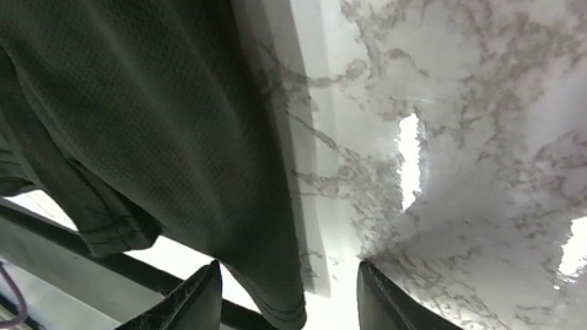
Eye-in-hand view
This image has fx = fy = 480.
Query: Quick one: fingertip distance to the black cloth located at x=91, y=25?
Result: I'd put it at 8.6 centimeters.
